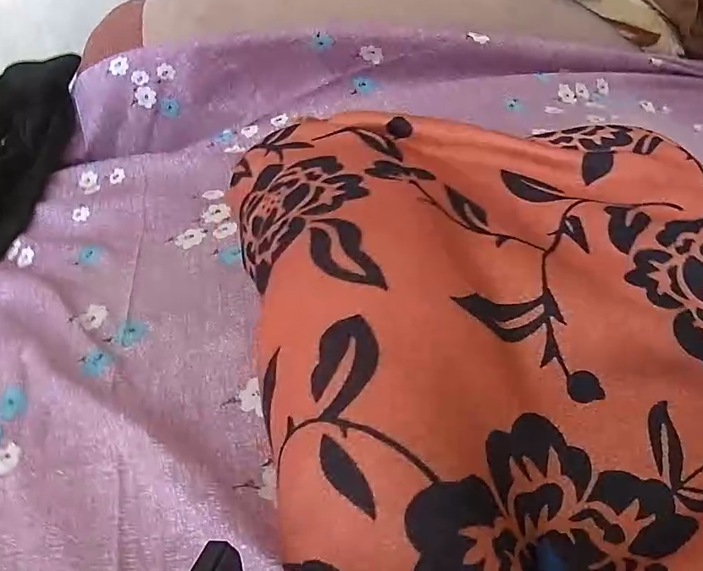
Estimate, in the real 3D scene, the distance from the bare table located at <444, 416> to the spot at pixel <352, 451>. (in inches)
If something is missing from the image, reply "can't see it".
can't see it
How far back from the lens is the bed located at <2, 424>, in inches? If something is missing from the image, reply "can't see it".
8.3 inches.
